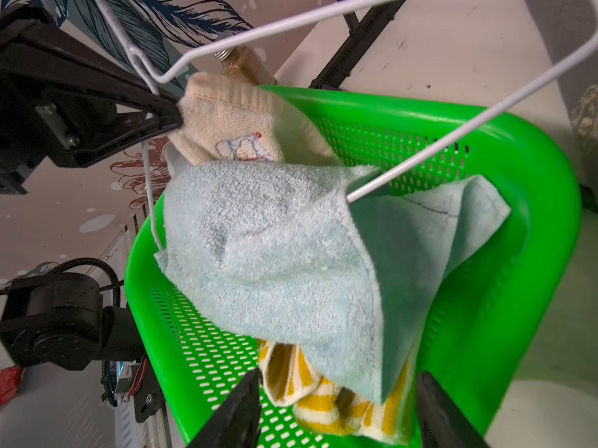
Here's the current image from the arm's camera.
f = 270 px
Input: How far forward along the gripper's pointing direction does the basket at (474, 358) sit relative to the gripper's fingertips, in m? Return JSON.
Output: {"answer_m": 0.023}
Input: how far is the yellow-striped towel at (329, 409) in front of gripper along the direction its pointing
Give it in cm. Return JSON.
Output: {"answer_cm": 5.1}
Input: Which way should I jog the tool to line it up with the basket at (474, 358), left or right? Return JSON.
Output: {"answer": "right"}
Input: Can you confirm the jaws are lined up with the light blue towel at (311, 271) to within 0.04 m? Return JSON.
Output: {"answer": true}
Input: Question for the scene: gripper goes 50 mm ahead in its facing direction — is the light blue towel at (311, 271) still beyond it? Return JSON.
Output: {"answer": true}
